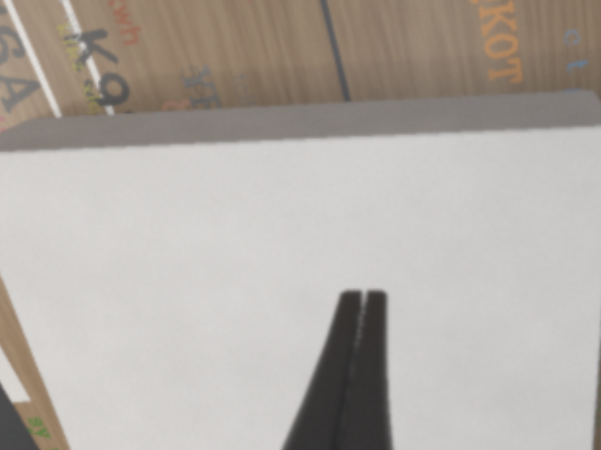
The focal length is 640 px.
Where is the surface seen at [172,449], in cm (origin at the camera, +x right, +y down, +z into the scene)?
(-5.7, 10.4, 30.6)

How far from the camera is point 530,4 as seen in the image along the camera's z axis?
22.9cm

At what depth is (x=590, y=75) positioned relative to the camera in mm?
234

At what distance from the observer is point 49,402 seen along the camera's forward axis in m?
0.384

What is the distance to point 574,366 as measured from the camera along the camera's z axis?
0.772ft

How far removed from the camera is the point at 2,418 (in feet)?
1.308

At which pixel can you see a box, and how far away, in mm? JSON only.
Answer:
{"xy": [241, 279], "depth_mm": 255}

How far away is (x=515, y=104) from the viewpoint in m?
0.229

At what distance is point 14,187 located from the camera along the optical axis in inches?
10.26

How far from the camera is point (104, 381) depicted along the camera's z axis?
296 mm
